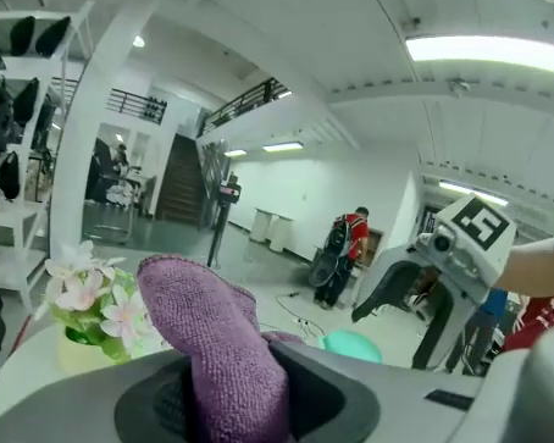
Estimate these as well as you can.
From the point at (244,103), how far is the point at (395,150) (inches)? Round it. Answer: 155 in
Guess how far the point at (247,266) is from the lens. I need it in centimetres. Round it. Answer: 241 cm
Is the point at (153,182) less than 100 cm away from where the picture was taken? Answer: No
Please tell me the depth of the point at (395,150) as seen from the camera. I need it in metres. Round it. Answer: 2.95 m
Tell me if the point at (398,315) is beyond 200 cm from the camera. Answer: Yes
